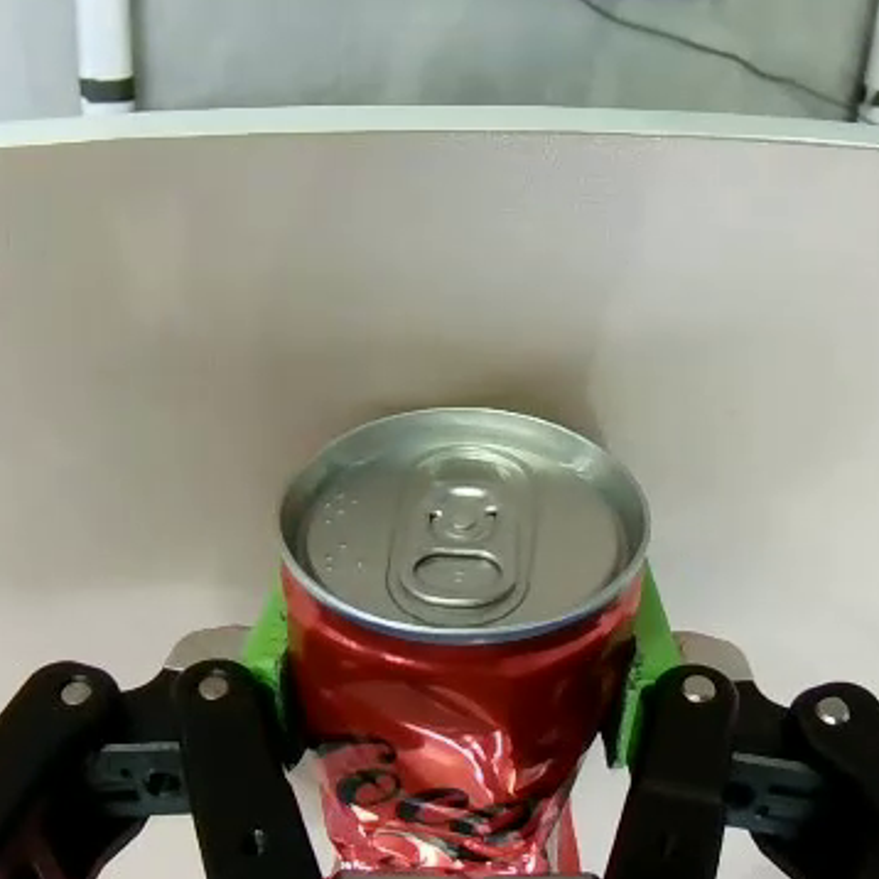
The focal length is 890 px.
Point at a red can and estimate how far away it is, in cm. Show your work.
Position in the image: (462, 541)
Edge pixels: (290, 643), (629, 643)
Apparent span = 629 − 290 = 339 px
True span ≈ 4.7 cm
Distance from the camera = focal length × true span ÷ apparent span = 890 × 4.7 ÷ 339 = 12.3 cm
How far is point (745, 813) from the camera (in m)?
0.10
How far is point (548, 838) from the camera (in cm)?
12.2
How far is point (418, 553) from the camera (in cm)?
11.6
